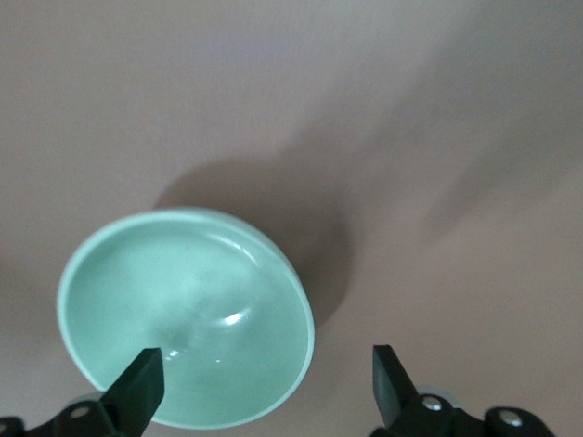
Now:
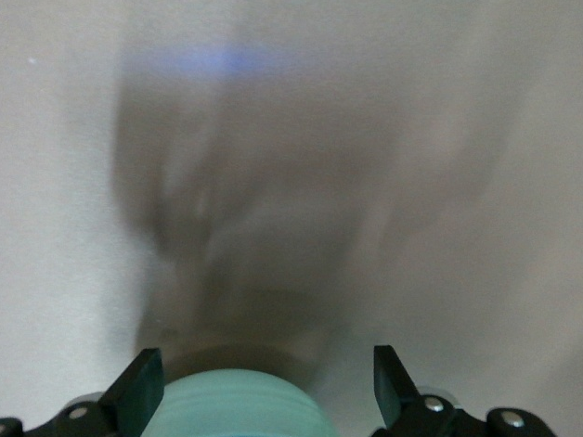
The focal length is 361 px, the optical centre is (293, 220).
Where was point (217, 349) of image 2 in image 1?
[239, 211]
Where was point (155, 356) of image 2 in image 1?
on the gripper
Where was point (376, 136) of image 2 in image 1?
[439, 60]
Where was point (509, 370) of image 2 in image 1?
[479, 367]
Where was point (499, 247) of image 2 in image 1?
[506, 211]
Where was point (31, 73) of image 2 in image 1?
out of view
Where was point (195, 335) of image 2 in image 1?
[228, 187]
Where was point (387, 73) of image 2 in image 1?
[463, 12]
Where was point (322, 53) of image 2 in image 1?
out of view
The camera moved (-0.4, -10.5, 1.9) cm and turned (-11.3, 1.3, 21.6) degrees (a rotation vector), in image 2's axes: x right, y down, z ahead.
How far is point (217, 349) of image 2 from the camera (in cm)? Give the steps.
In image 1: (239, 211)
Lens distortion: small
With the camera's turn undone = (239, 211) rotated by (11.3, -1.3, -21.6) degrees = (217, 163)
Parallax in y = 163 - 349 = -186 px
Pixels from centre = 163 - 220 = -57 px
Depth = (focal length * move down - pixels from centre * move ahead) / parallax = (361 * (-10.5) - (-57) * 1.9) / (-186) = (-3790.5 - (-108.3)) / (-186) = -3682.2 / (-186) = 19.8 cm
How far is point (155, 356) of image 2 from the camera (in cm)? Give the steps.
In image 1: it moves with the camera, so can't triangulate
Depth by eye ≈ 14.1 cm
